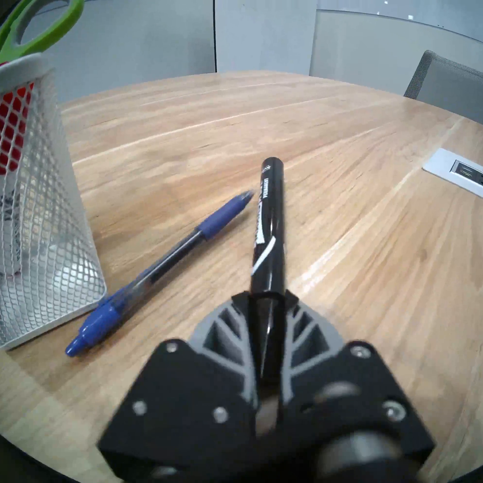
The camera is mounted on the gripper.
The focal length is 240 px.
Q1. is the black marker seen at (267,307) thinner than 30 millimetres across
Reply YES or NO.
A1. YES

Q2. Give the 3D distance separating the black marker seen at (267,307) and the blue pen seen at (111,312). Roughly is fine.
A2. 73 millimetres

